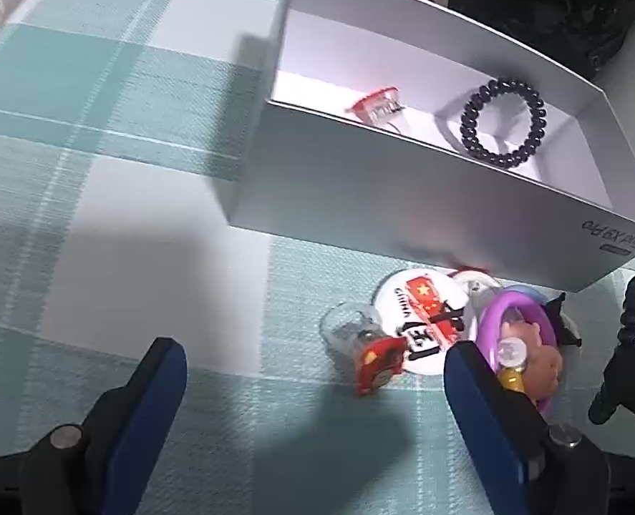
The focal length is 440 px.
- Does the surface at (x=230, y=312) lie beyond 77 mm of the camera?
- yes
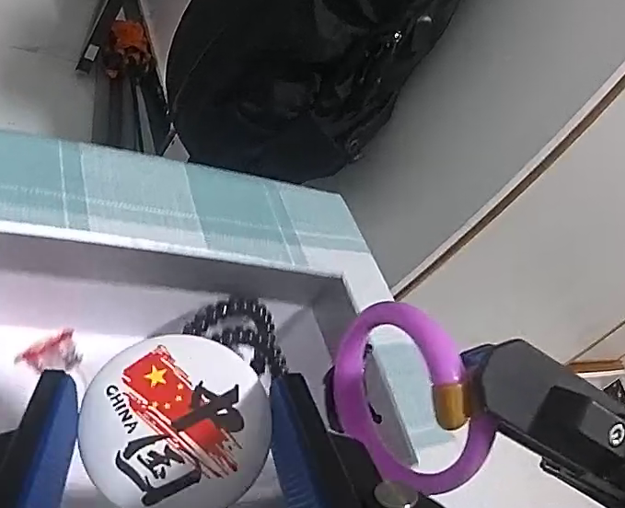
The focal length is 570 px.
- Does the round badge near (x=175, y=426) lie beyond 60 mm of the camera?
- yes
